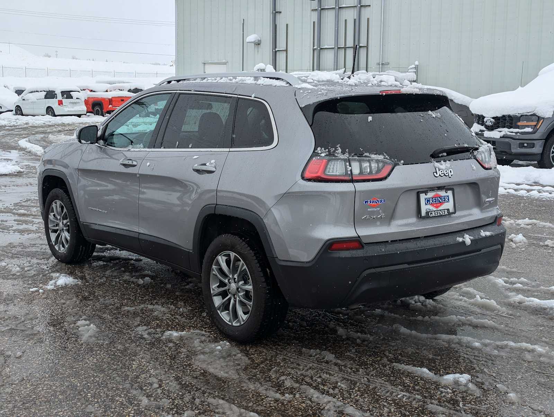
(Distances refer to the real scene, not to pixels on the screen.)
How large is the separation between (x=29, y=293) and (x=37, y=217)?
340 centimetres

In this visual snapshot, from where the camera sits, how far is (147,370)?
3756mm

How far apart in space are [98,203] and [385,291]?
2919 millimetres

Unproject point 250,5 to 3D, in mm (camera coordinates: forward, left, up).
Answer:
(22625, 940, 7293)

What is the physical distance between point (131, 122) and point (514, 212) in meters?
5.63

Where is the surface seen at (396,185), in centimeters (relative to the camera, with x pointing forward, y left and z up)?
(368, -70, 14)

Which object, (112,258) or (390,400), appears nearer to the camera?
(390,400)

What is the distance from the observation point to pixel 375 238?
3654 mm

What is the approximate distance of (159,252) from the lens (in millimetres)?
4895

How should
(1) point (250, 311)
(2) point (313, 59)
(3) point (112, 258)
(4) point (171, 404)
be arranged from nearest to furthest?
1. (4) point (171, 404)
2. (1) point (250, 311)
3. (3) point (112, 258)
4. (2) point (313, 59)

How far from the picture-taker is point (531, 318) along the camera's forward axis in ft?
15.1

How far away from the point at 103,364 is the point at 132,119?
2.32 metres

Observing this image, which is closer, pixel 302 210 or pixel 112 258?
pixel 302 210

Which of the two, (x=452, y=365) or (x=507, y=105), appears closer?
(x=452, y=365)

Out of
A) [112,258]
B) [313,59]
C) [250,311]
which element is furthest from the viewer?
[313,59]

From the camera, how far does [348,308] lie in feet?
14.0

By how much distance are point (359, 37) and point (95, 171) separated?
16618mm

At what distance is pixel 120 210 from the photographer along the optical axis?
208 inches

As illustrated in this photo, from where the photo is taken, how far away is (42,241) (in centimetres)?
711

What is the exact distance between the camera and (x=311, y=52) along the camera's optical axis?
21594 mm

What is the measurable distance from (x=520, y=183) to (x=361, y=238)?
8.61m

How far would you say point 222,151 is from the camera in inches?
169

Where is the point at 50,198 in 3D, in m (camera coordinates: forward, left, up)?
(6.30, 2.27, 0.10)
